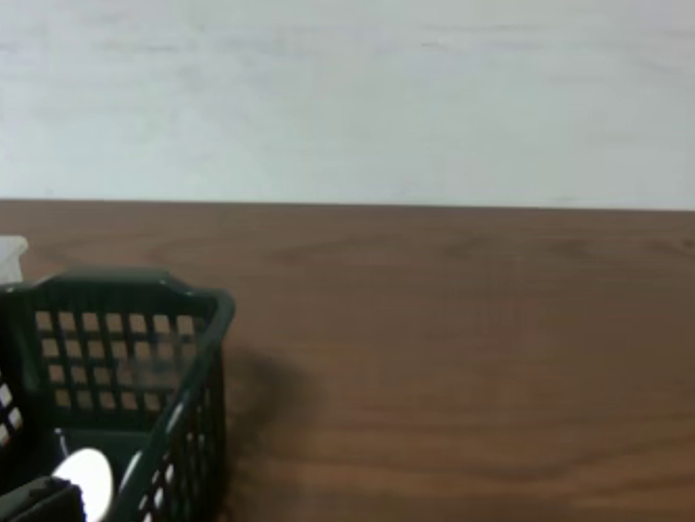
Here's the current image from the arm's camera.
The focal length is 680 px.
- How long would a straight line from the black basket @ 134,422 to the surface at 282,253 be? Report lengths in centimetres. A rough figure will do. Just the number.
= 22
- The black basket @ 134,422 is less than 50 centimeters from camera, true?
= yes
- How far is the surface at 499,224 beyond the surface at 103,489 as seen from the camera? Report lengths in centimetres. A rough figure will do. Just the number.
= 27
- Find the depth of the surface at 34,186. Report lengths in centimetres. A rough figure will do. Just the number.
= 67
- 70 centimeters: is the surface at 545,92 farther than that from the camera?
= no
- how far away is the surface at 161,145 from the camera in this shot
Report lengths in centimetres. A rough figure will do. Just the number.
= 63
